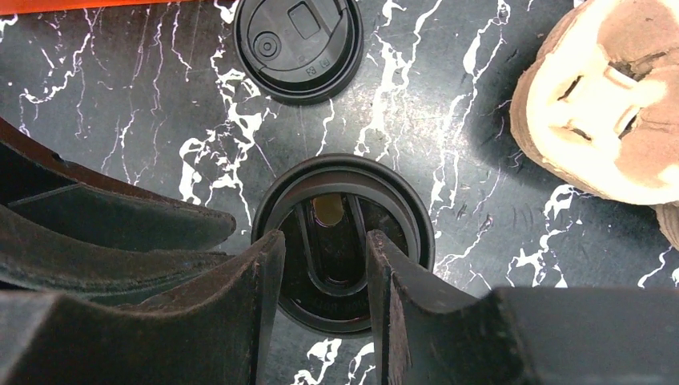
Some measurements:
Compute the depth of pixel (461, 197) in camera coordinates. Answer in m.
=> Estimated at 0.265 metres.
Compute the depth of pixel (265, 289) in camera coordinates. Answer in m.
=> Estimated at 0.111 metres.
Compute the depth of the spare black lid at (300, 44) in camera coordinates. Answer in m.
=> Estimated at 0.223 metres.
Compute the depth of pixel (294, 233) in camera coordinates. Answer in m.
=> Estimated at 0.157 metres.
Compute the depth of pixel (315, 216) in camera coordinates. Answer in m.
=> Estimated at 0.158 metres.
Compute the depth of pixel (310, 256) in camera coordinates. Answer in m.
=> Estimated at 0.159 metres.
